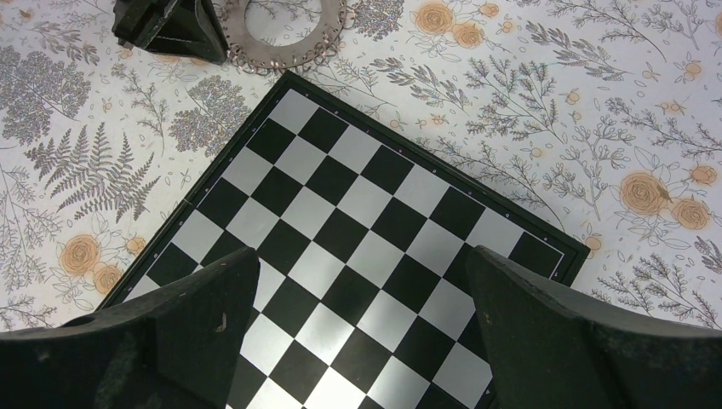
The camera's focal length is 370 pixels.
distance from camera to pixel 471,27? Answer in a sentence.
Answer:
Measured from the camera, pixel 471,27 is 378 millimetres away.
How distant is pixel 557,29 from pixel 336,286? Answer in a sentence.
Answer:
Pixel 336,286 and pixel 557,29 sit about 334 millimetres from each other.
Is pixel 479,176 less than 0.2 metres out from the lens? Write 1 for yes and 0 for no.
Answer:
0
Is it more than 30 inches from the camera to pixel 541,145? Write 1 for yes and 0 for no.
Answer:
0
